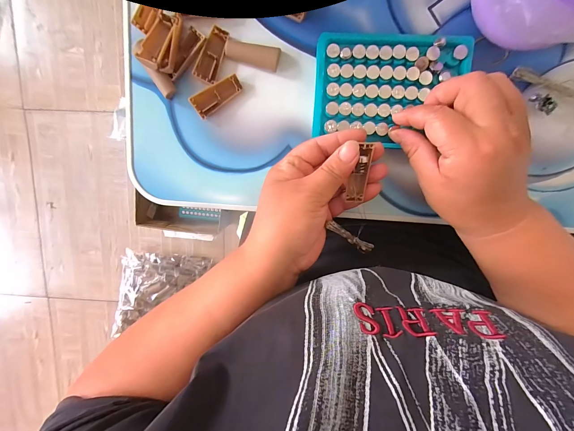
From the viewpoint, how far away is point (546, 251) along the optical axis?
196mm

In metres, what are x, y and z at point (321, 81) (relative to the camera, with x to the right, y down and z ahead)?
(0.031, -0.122, 0.238)

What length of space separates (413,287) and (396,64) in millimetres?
193

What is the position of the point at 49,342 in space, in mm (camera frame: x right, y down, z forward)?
(-816, 435, 898)

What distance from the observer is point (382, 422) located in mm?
125

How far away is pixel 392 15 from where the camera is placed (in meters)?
0.242

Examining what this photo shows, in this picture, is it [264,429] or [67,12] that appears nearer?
[264,429]

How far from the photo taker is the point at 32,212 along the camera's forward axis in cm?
83.9

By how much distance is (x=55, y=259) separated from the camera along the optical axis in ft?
2.844

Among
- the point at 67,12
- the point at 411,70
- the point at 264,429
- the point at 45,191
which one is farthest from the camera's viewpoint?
the point at 45,191

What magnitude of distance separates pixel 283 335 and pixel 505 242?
182 millimetres

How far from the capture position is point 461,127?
180 mm

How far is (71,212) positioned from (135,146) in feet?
2.607

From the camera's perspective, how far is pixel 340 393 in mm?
129

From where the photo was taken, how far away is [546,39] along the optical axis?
19.0 cm

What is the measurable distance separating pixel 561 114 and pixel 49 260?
123.3 centimetres

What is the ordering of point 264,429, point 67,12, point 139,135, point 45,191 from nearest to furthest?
point 264,429, point 139,135, point 67,12, point 45,191

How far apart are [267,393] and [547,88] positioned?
336 millimetres

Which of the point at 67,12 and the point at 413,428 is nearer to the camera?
the point at 413,428

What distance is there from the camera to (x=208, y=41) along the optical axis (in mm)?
242

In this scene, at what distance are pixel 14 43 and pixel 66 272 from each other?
70.7cm

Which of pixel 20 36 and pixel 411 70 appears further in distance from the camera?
pixel 20 36

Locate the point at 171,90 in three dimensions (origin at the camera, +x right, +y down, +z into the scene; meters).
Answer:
(-0.111, -0.120, 0.252)
